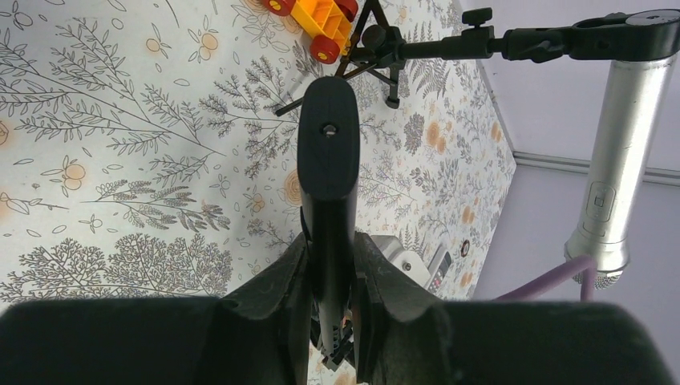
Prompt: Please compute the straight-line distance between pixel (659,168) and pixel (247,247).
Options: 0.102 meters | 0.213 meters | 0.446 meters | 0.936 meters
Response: 0.936 meters

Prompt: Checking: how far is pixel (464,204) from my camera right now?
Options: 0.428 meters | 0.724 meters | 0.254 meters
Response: 0.724 meters

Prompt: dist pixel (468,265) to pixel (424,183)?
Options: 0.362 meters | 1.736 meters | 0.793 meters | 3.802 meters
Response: 0.362 meters

